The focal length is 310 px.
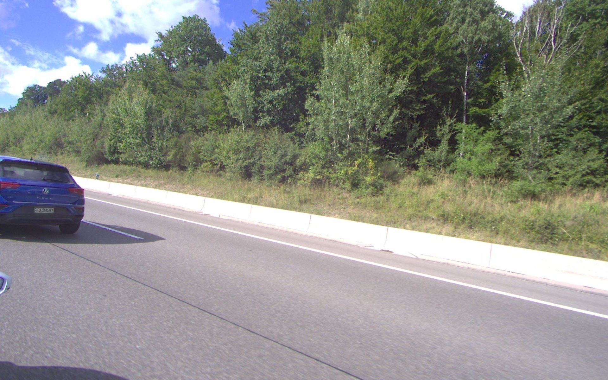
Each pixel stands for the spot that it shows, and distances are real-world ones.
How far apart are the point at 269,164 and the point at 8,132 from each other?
60.5 meters

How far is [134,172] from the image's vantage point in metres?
31.4

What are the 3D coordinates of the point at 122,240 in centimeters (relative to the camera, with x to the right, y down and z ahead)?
(-430, 94, 733)

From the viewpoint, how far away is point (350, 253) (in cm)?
987

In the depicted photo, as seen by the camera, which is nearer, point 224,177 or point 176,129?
point 224,177

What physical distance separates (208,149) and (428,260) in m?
21.2

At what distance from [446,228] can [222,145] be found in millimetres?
17780

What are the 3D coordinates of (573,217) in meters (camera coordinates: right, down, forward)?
(10.82, 0.74, 12.60)

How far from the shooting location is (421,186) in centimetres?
1797

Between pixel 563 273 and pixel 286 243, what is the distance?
8.41m

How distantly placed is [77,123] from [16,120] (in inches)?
1094

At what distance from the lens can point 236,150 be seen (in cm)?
2470

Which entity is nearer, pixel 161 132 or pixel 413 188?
pixel 413 188

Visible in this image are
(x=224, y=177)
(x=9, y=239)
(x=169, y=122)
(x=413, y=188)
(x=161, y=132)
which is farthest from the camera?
(x=169, y=122)

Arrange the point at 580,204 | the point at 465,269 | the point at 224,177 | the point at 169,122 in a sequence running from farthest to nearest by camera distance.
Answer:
the point at 169,122, the point at 224,177, the point at 580,204, the point at 465,269

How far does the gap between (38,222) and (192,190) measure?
20198 mm

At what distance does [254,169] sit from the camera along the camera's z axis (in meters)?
23.2

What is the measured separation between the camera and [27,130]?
55494 mm

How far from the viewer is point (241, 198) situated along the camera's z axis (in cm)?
2152

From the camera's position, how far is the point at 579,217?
12.8 meters

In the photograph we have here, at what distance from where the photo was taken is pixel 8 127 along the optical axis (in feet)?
199

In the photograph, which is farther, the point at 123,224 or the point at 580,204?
the point at 580,204

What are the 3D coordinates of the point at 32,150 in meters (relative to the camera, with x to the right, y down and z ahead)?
(-42.01, -7.15, 48.03)
